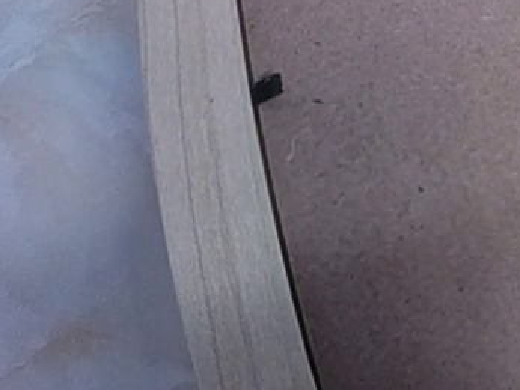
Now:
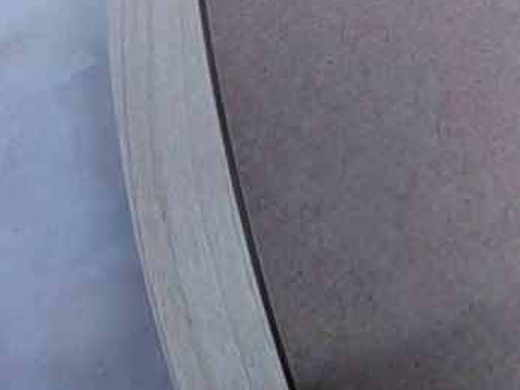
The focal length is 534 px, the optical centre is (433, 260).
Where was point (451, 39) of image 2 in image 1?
out of view
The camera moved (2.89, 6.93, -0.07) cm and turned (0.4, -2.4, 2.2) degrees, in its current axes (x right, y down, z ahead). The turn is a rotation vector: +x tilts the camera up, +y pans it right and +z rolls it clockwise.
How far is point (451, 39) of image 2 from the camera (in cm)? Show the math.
In image 1: out of view, so can't triangulate
Depth ≈ 10.5 cm
